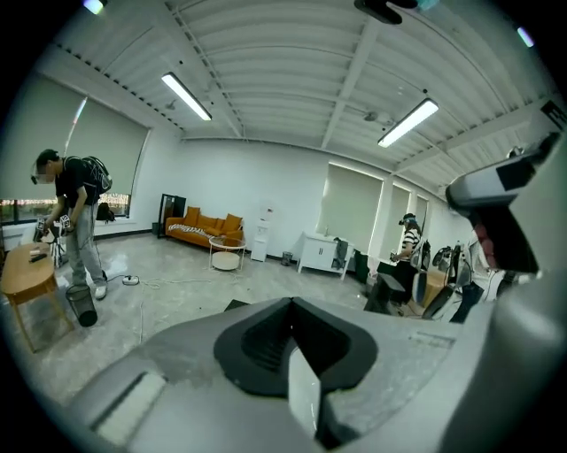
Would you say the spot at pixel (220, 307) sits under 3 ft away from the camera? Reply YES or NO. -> NO
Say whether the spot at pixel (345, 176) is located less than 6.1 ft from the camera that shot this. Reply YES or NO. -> NO
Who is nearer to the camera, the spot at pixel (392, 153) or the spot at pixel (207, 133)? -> spot at pixel (392, 153)
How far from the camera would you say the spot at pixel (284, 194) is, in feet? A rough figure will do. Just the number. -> 9
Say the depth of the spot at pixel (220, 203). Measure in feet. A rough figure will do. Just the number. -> 9
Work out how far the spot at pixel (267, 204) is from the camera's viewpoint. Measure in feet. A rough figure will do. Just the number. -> 9
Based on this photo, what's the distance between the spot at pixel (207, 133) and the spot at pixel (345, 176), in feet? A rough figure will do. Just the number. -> 11
